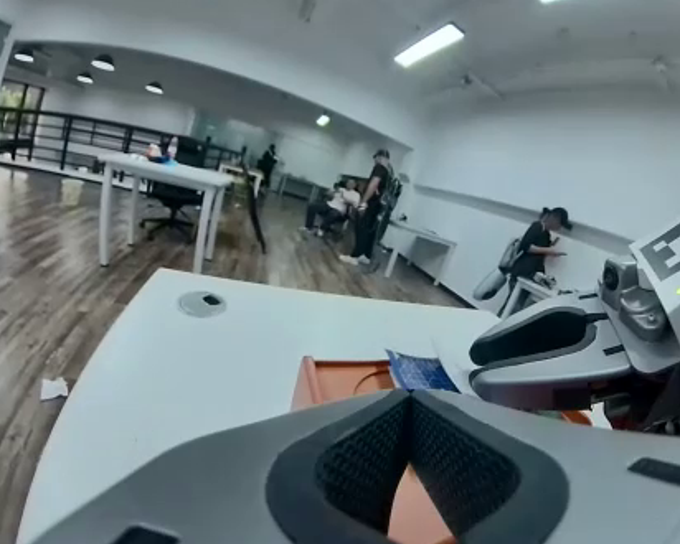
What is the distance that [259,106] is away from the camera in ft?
15.30

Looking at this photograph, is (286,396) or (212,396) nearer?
(212,396)

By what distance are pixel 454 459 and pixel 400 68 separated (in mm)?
5005

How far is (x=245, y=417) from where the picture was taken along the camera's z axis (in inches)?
8.11

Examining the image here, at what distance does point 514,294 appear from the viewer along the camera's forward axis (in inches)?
73.49

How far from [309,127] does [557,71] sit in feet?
15.37

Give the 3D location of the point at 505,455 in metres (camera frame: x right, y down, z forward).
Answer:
(0.045, 0.055, 0.052)

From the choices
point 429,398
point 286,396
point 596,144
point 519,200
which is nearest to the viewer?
point 429,398

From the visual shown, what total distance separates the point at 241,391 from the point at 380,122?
15.501ft

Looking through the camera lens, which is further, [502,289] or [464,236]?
[464,236]

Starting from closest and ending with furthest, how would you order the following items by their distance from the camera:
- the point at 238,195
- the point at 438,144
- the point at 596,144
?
the point at 596,144 → the point at 438,144 → the point at 238,195

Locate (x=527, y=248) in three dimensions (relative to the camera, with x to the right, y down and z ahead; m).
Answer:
(1.727, -0.230, 1.898)

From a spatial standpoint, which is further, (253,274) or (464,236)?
(464,236)

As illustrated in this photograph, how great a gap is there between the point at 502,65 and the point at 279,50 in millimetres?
3260

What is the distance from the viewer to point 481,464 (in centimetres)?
5.9

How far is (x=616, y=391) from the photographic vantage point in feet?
0.27

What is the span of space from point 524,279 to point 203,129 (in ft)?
19.79

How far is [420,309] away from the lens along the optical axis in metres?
0.55

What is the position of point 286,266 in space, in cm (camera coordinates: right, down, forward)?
(-55.7, -5.9, 265.1)

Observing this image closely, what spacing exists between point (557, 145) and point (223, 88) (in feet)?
18.79

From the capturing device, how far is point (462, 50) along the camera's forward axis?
2.34m

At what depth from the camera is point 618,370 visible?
0.08 metres

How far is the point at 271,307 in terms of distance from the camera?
390mm
